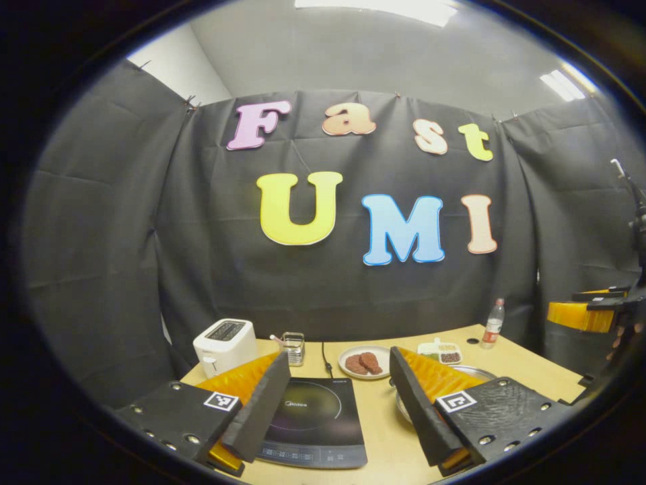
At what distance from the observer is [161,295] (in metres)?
0.83

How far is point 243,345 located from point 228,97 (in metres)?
1.70

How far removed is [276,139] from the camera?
2.898 ft

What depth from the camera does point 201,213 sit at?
2.822ft

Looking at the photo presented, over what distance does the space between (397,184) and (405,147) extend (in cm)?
23.4

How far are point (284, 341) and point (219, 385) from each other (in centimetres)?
66.9

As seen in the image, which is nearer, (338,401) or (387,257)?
(338,401)

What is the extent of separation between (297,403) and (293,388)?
0.07 m

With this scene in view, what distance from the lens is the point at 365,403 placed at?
0.41 m

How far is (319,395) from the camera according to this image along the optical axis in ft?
1.35

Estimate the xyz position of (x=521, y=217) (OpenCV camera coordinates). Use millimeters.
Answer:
(1158, -175, 849)

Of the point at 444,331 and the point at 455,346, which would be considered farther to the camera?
the point at 444,331

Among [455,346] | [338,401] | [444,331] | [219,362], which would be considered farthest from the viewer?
[444,331]

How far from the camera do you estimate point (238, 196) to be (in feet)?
2.85

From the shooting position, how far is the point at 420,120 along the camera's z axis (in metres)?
0.89

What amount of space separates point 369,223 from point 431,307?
0.53 meters

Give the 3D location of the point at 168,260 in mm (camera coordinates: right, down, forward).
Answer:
(-750, 92, 842)

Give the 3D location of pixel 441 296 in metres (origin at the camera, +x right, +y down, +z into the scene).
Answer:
(0.544, 0.283, 0.862)

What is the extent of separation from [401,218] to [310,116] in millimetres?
716

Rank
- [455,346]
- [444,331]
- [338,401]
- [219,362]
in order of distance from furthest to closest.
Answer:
[444,331] > [455,346] > [219,362] > [338,401]

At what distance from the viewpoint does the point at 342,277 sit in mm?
869

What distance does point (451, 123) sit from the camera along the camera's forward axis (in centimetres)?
89.0
